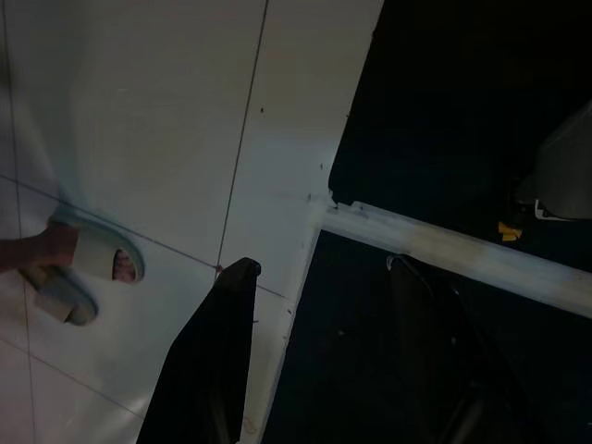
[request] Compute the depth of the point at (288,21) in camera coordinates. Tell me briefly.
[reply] 24.7 in, roughly.
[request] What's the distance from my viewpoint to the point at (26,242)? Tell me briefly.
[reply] Estimated at 34.2 in.
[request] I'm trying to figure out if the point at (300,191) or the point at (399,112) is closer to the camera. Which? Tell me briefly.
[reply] The closer one is the point at (399,112).
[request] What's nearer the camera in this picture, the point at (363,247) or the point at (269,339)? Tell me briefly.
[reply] The point at (363,247) sits closer.
